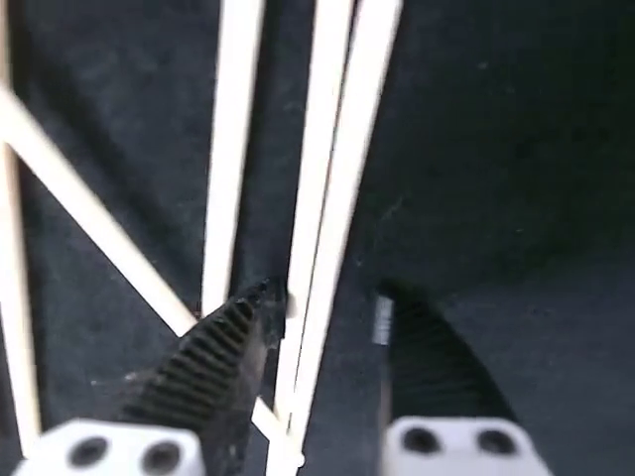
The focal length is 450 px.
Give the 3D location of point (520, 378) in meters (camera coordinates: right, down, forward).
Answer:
(0.063, 0.045, 0.137)

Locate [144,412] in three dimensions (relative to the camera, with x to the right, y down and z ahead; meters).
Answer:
(-0.031, 0.033, 0.084)

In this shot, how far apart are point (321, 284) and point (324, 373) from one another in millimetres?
37

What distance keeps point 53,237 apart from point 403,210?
0.091 meters

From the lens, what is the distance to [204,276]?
12.4 cm

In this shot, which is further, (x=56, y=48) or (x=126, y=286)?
(x=126, y=286)

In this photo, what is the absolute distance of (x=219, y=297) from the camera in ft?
0.420

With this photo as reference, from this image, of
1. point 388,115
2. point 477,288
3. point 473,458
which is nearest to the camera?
point 473,458

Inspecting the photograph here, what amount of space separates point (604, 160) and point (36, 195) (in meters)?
0.132

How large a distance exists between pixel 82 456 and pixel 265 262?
61 millimetres

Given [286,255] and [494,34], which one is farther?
[286,255]

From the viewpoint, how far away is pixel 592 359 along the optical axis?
129 millimetres

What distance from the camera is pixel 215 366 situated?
0.313ft

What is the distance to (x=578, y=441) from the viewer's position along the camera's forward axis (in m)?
0.152

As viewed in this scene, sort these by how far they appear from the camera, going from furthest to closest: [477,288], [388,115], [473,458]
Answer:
[477,288] > [388,115] > [473,458]

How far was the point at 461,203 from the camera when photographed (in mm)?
105

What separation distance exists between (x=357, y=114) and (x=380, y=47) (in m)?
0.014

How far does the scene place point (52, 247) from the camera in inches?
4.78

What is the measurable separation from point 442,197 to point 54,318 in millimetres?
119

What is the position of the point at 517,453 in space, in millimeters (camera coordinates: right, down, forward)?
(33, 36, 74)

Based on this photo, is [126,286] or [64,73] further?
[126,286]

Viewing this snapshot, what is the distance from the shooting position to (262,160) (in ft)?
0.341

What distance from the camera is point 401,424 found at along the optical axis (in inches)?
3.13
